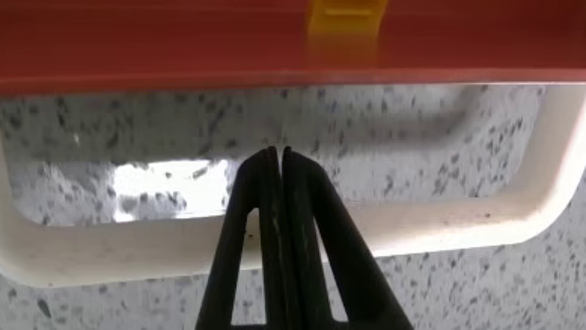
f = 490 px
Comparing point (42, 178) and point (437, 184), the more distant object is point (437, 184).
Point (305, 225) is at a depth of 9.8 cm.
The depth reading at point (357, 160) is 16.2 cm.
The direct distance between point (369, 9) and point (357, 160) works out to 5.5 cm.
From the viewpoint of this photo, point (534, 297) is 22.1 cm away.
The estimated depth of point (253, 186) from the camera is 11.3 cm.
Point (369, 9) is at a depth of 12.0 cm.
